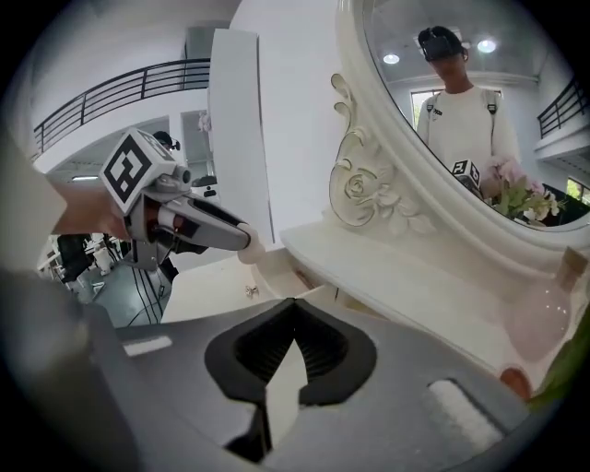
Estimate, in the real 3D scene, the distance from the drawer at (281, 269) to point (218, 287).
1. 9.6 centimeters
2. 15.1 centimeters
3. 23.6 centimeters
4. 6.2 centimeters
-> 2
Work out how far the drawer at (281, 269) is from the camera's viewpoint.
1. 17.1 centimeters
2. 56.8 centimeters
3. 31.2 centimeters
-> 3
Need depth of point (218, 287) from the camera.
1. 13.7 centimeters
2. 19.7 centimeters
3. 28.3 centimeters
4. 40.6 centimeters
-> 3
